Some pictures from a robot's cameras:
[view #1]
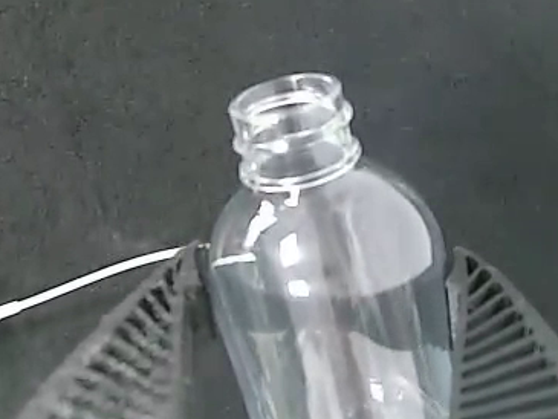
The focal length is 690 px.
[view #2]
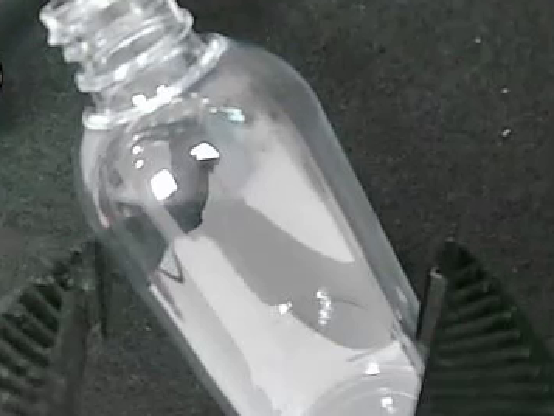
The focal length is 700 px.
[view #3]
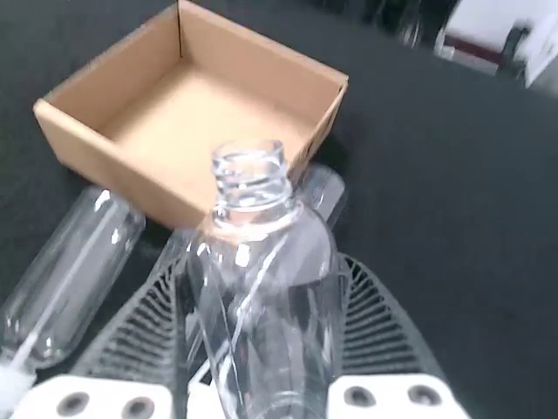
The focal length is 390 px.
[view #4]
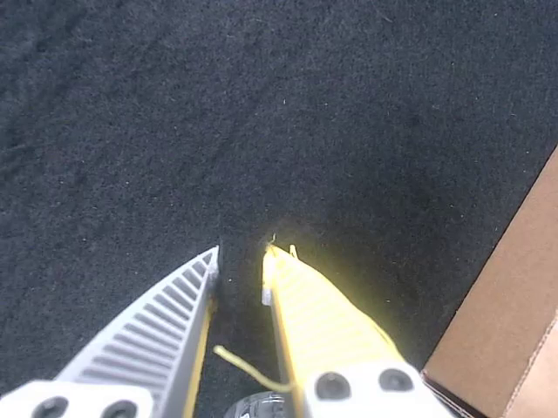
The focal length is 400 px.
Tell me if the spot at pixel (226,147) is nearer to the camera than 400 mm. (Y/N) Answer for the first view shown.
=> Y.
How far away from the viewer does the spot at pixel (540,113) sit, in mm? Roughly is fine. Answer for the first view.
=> 281
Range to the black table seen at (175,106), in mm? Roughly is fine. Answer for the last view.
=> 155
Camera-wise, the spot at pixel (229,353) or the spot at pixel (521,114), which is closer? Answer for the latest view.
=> spot at pixel (229,353)
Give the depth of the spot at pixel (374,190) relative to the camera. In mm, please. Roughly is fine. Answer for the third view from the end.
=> 142
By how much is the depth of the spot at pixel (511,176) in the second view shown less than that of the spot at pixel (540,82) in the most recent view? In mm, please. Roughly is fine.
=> 49
